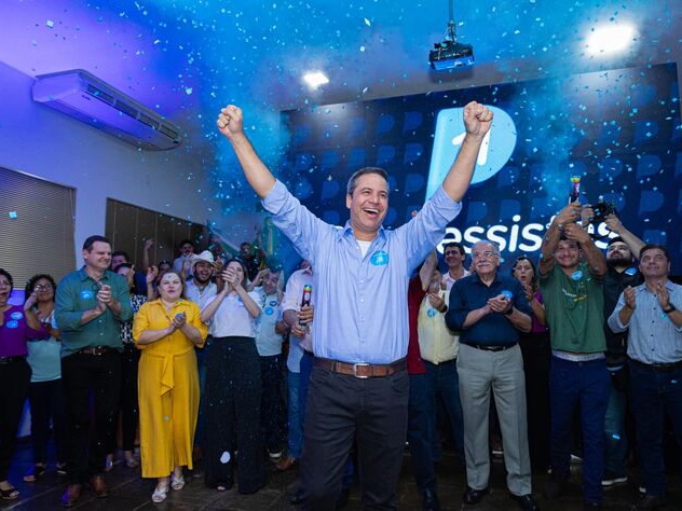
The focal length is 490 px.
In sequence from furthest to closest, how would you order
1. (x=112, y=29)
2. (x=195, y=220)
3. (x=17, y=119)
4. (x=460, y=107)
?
(x=195, y=220) > (x=460, y=107) > (x=17, y=119) > (x=112, y=29)

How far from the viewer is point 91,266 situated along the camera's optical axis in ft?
12.5

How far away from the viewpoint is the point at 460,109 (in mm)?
7270

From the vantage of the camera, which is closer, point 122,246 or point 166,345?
point 166,345

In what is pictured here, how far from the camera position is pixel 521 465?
11.1 ft

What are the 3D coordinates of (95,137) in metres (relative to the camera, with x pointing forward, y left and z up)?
(7.21, 3.62, 1.74)

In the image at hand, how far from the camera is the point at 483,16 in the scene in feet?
17.0

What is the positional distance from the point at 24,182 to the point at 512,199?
634 cm

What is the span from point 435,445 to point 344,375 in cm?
283

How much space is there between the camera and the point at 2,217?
5805 millimetres

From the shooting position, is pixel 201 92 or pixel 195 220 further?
pixel 195 220

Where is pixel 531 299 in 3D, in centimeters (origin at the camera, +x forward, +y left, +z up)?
(393, -151, -35)

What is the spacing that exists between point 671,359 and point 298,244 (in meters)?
2.83

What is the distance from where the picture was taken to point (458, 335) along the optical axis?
14.2ft

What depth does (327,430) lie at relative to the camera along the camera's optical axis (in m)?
1.96

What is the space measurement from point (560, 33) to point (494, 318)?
12.8 ft

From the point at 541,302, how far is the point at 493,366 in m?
1.27

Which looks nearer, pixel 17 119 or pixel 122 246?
pixel 17 119

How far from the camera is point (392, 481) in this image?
79.8 inches

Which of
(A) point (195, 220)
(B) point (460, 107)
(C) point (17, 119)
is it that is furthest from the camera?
(A) point (195, 220)

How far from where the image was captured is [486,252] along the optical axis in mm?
3626

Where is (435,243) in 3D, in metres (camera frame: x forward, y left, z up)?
(2.15, -0.41, 0.05)

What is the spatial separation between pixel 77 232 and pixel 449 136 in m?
5.46
